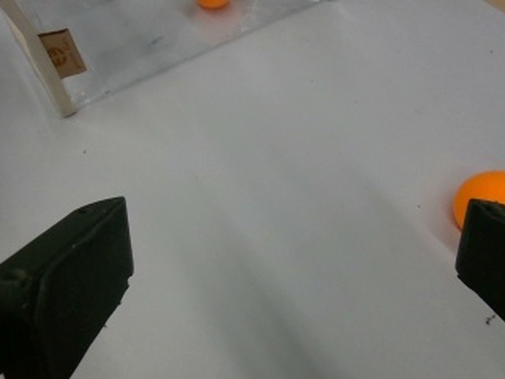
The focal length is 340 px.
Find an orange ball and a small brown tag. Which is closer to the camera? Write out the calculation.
Orange ball: at (501, 187), depth ≈ 17.0 cm
Small brown tag: at (59, 45), depth ≈ 20.5 cm
Comparison: 17.0 < 20.5
Closer: orange ball
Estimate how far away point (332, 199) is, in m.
0.207
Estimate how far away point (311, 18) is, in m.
0.291
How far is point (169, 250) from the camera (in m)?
0.193
